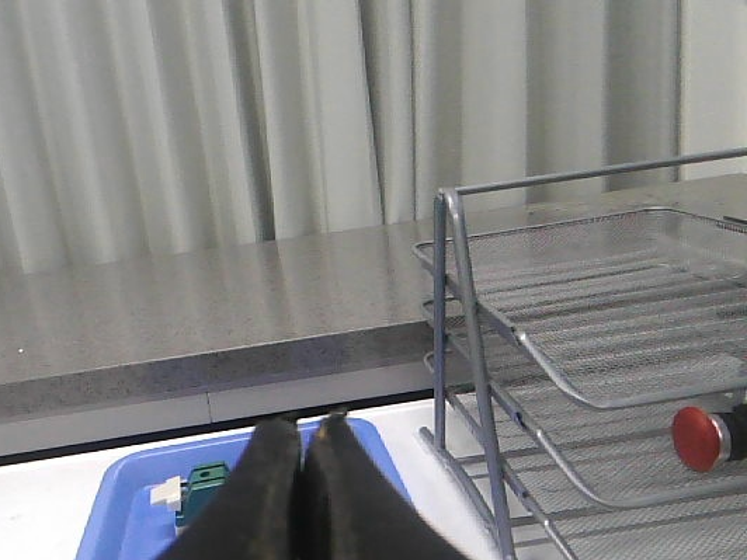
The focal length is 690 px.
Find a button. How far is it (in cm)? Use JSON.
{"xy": [697, 437], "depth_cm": 40.5}
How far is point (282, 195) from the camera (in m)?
1.368
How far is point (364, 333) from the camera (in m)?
0.756
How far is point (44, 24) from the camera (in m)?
1.244
